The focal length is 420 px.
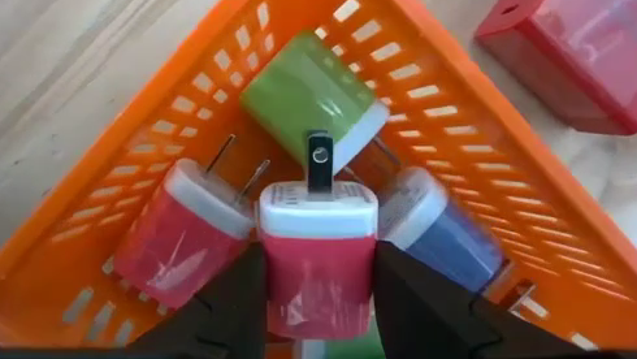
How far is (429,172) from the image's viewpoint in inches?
5.11

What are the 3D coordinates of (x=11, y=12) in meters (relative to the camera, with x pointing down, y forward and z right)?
(-0.049, 0.116, -0.090)

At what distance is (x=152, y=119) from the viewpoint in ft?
0.248

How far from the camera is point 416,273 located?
8.7cm

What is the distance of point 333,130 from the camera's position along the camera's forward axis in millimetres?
105

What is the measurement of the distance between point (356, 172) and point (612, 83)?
7.9 cm

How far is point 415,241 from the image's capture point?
122 mm

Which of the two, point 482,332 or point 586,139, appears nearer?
point 482,332

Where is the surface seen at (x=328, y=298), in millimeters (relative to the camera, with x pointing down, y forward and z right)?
(26, 90, 2)

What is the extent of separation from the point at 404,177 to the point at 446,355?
0.220 ft

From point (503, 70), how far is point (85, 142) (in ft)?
0.460

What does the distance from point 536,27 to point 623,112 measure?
0.126 feet

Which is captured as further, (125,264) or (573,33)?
(573,33)

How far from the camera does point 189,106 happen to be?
0.306 feet

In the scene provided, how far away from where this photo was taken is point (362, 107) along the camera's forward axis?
10.6 centimetres

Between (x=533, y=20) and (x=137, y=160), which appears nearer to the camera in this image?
(x=137, y=160)

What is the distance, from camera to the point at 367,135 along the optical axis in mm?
108

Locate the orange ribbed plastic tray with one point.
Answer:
(113,173)
